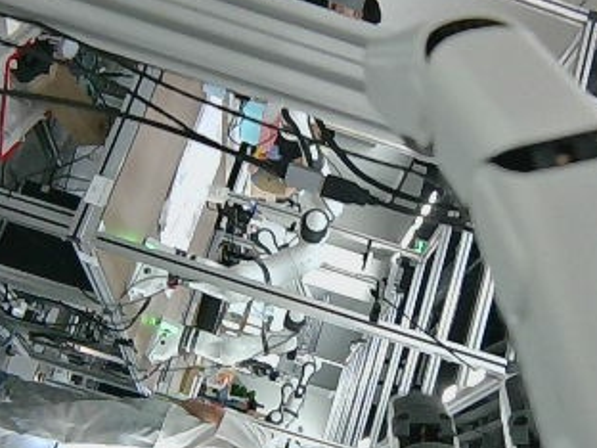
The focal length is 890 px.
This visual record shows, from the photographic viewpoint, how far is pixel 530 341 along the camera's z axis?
0.586ft

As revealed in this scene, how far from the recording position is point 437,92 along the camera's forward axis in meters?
0.231

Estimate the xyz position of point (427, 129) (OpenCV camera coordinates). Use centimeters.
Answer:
(3.6, -2.6, 24.8)

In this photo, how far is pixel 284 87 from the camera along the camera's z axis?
0.547 metres

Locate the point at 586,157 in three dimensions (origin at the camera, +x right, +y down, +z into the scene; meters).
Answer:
(0.063, -0.015, 0.193)

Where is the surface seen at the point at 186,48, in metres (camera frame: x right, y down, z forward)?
(-0.067, -0.105, 0.547)

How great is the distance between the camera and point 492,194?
0.651 ft

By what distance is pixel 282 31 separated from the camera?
54.8 centimetres

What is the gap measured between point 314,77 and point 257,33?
43mm

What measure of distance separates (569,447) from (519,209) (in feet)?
0.194

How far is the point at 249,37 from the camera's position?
54.5 cm

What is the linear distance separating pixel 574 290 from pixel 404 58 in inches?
4.11

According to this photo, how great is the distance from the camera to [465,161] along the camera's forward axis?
8.33 inches

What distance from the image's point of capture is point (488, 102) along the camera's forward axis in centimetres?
21.3

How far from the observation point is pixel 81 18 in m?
0.549
